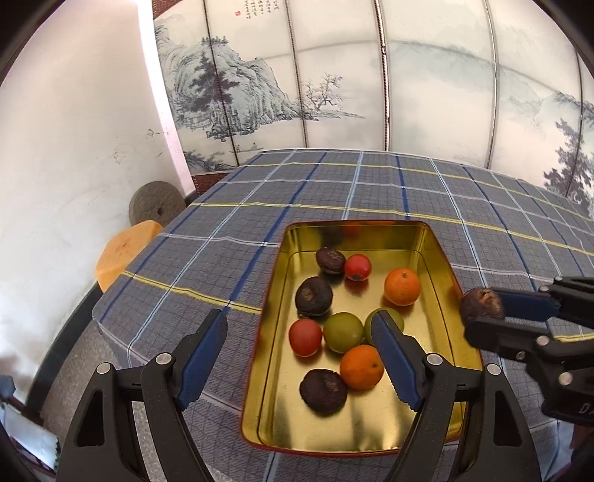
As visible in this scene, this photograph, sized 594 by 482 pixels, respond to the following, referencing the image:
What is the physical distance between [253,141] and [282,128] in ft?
0.732

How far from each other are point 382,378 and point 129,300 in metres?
0.350

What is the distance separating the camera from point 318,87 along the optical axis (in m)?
0.912

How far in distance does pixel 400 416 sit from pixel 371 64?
1.074 m

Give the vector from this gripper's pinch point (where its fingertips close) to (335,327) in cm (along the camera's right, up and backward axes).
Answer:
(3.2, -3.0, -5.2)

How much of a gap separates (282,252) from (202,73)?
57.87 inches

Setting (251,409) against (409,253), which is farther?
(409,253)

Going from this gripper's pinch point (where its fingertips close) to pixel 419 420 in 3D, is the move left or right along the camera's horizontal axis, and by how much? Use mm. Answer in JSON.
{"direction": "right", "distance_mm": 35}

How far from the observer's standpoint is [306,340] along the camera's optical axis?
18.3 cm

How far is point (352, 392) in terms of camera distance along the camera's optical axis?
0.165 m

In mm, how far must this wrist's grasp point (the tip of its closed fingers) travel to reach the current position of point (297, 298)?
98

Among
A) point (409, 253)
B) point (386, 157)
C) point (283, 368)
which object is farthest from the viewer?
point (386, 157)

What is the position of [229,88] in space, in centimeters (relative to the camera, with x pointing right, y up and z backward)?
(-40.9, 97.2, -106.6)

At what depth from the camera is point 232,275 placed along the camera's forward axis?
0.291 m

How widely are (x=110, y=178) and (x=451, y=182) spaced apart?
5.678 ft

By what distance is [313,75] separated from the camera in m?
0.879

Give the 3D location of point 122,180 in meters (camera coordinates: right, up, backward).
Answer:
(-1.187, 0.481, -1.153)

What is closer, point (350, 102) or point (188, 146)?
point (350, 102)

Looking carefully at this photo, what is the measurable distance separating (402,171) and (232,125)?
1.176 metres

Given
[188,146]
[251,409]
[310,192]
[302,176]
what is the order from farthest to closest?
[188,146]
[302,176]
[310,192]
[251,409]

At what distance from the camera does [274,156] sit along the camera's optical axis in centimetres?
65.3

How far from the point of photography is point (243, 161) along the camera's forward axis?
1.404 metres

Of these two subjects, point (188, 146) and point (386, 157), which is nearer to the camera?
point (386, 157)

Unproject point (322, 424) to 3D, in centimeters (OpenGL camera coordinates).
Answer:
(2.0, -14.2, -14.6)

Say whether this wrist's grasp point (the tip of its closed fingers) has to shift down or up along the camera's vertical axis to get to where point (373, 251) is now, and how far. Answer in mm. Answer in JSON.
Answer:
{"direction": "up", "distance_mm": 34}

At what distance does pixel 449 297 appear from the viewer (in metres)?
0.191

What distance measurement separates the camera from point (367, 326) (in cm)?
18.8
